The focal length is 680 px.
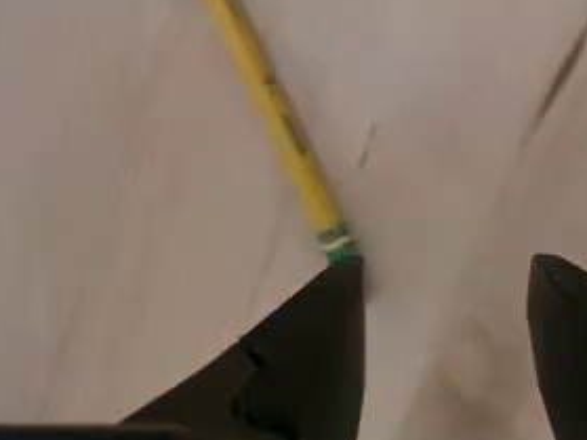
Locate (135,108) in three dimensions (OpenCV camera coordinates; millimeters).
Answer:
(-41, -29, 181)

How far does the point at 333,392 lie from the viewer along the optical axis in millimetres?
74

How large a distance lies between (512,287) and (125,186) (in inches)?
4.83

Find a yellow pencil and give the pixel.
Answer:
[221, 13]

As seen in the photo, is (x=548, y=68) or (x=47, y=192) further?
(x=47, y=192)

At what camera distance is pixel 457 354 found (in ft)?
0.565

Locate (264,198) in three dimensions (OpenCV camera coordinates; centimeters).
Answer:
(-0.7, -0.6, 17.7)

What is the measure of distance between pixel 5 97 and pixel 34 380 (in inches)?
3.11

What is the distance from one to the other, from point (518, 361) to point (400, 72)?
0.302ft

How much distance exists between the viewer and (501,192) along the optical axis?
0.531 ft

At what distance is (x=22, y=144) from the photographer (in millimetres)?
191

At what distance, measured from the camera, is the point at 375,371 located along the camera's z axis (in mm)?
179

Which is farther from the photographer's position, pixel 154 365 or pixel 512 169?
pixel 154 365

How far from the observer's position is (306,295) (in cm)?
8.8

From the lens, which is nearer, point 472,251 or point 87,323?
point 472,251

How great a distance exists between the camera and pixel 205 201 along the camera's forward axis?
0.181 meters

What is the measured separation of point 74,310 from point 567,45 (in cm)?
14.7

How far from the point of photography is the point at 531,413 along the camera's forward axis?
0.278 ft
